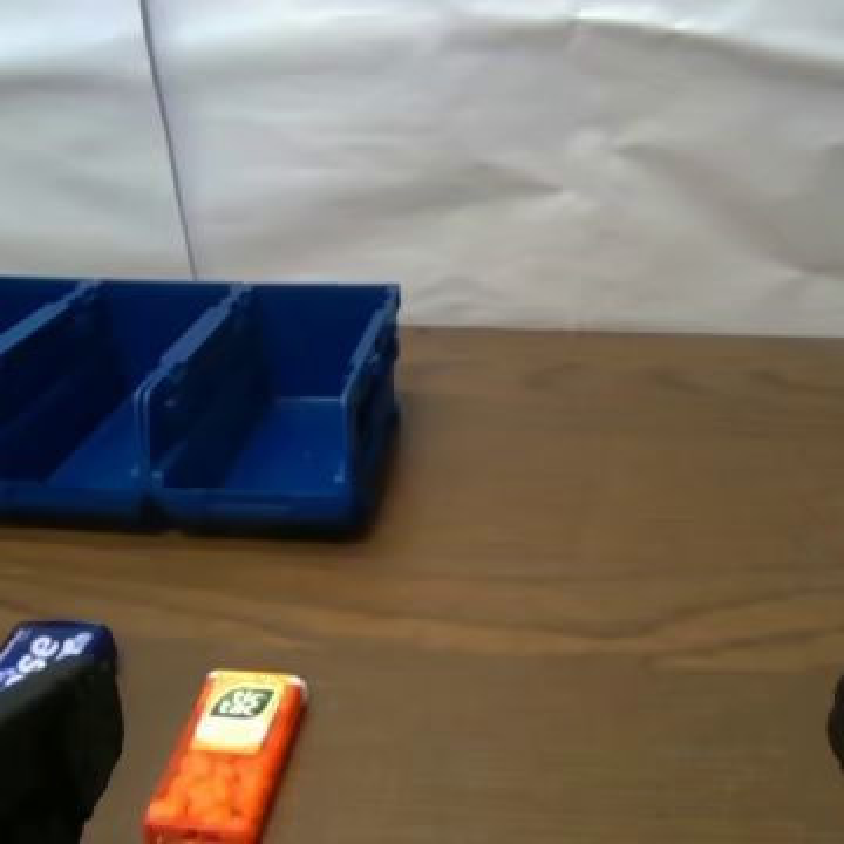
Which direction, right or left, gets the orange box located at x=209, y=807 over to the blue pack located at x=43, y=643?
left

in the image, relative to the orange box located at x=209, y=807, is the blue plastic tray located at x=31, y=397 left or right?
left

Answer up or down. In the frame, which way is the orange box located at x=209, y=807 from the blue plastic tray located at x=31, y=397?
down

